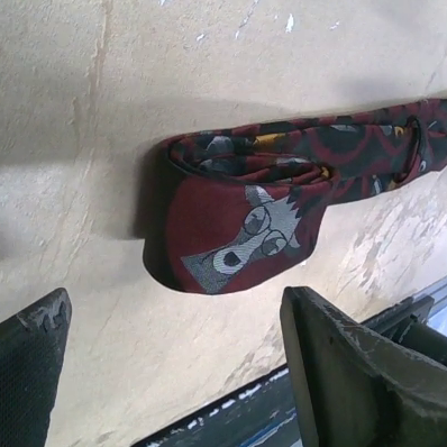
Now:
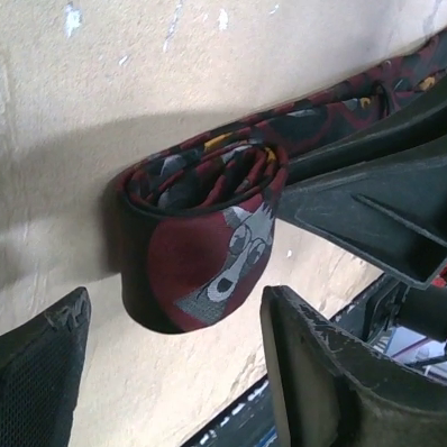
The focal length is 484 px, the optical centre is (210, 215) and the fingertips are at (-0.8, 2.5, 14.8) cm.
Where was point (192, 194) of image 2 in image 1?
[233, 171]
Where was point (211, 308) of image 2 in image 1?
[214, 277]
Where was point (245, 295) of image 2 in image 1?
[254, 282]
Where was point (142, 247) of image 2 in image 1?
[166, 200]
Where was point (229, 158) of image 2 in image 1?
[283, 162]
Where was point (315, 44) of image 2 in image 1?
[364, 66]
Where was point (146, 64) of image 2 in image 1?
[218, 46]
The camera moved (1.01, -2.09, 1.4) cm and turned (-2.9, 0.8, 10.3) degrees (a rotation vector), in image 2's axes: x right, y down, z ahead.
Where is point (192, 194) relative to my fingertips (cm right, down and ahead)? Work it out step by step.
Same point in image 1: (233, 171)
Lens distortion: small
With the camera's turn undone = (233, 171) rotated by (2.9, -0.8, -10.3) degrees = (216, 143)
Parallax in y = 143 - 194 = -51 px
Pixels from centre = 143 - 215 = -72 px
Depth = (focal length · move down - pixels from centre · move ahead) / parallax = (484 · (-2.09) - (-72) · 1.4) / (-51) = (-1011.56 - (-100.8)) / (-51) = -910.76 / (-51) = 17.9 cm
Right of the camera = (x - centre x) · depth / focal length = (192 - 210) · 17.9 / 484 = -0.7 cm
Down from the camera = (y - centre y) · depth / focal length = (194 - 215) · 17.9 / 484 = -0.8 cm
From the fingertips = (right, down, depth) - fingertips = (-0.7, -0.8, 17.9) - (-0.8, 2.5, 14.8) = (0.1, -3.3, 3.1) cm
Between the fingers? no
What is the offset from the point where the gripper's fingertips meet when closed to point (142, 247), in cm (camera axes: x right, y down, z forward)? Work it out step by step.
Same point in image 1: (166, 200)
Lens distortion: small
With the camera's turn undone = (166, 200) rotated by (2.9, -0.8, -10.3) degrees = (155, 184)
Parallax in y = 184 - 247 = -63 px
Pixels from centre = 184 - 215 = -31 px
Depth = (focal length · move down - pixels from centre · move ahead) / parallax = (484 · (-2.09) - (-31) · 1.4) / (-63) = (-1011.56 - (-43.4)) / (-63) = -968.16 / (-63) = 15.4 cm
Right of the camera = (x - centre x) · depth / focal length = (142 - 210) · 15.4 / 484 = -2.2 cm
Down from the camera = (y - centre y) · depth / focal length = (247 - 215) · 15.4 / 484 = 1.0 cm
From the fingertips = (right, down, depth) - fingertips = (-2.2, 1.0, 15.4) - (-0.8, 2.5, 14.8) = (-1.4, -1.5, 0.6) cm
Between the fingers? maybe
